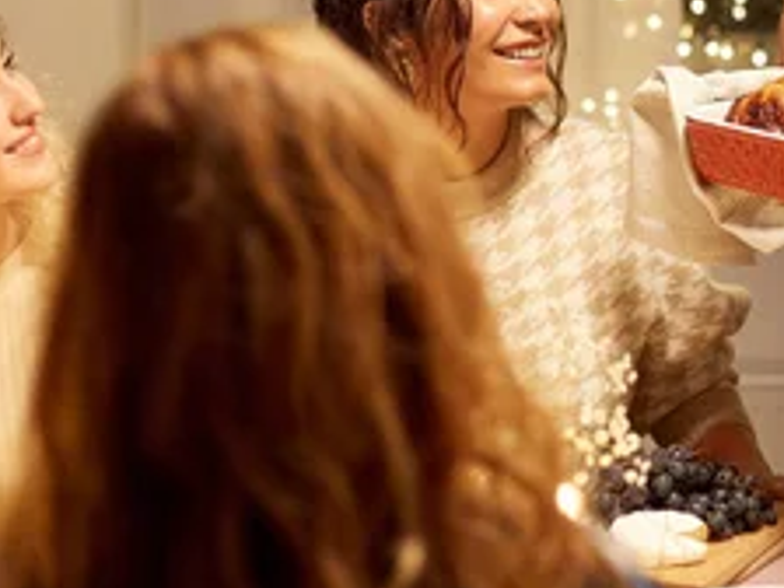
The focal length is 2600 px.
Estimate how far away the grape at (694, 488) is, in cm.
236.5
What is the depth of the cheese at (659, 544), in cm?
228.3
